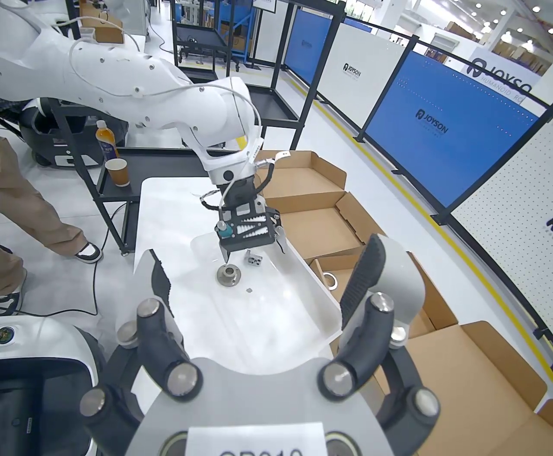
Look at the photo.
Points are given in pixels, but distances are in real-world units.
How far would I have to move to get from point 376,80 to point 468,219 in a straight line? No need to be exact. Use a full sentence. Measured in 3D, the distance from point 376,80 to point 468,219 is 1.6 m.
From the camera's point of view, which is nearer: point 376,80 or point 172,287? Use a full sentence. Of point 376,80 and point 172,287, the lower depth value goes to point 172,287.
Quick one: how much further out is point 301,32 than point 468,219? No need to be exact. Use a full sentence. From the viewpoint, point 301,32 is farther than point 468,219 by approximately 1.4 m.
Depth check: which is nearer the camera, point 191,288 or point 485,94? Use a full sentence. Of point 191,288 and point 485,94, the one in front from the camera's view is point 191,288.
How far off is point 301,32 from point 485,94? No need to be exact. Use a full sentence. The 3D distance between point 485,94 and point 301,32 comes to 2.7 m.
